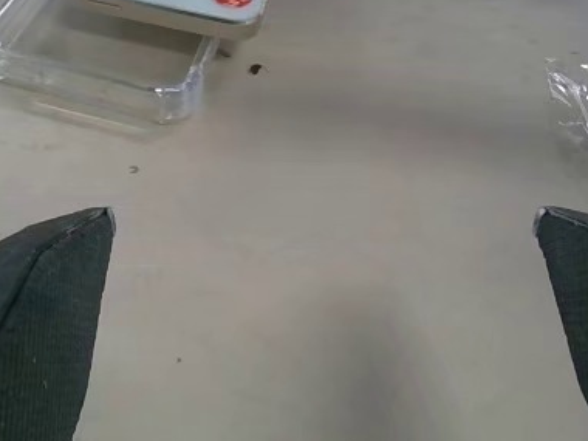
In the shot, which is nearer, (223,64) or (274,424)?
(274,424)

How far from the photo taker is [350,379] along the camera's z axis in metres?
0.120

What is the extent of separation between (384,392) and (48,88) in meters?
0.108

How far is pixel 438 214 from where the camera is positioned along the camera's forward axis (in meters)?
0.151

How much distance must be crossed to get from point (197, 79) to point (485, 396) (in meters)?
0.102

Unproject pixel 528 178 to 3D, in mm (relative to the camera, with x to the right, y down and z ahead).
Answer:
(63, -11, 167)

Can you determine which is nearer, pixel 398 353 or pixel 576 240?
pixel 576 240

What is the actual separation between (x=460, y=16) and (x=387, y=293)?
122 mm

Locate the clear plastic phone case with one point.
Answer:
(88, 67)

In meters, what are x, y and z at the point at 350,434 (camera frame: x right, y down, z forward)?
(0.010, 0.039, 0.113)

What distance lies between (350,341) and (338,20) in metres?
0.115

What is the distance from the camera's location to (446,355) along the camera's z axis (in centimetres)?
12.7

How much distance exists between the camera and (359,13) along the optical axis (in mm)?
201

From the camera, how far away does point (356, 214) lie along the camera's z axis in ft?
0.481

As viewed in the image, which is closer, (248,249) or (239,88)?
(248,249)

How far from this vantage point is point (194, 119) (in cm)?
15.7

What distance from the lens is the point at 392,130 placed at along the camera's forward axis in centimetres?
16.8

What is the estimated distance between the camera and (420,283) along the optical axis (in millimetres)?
137
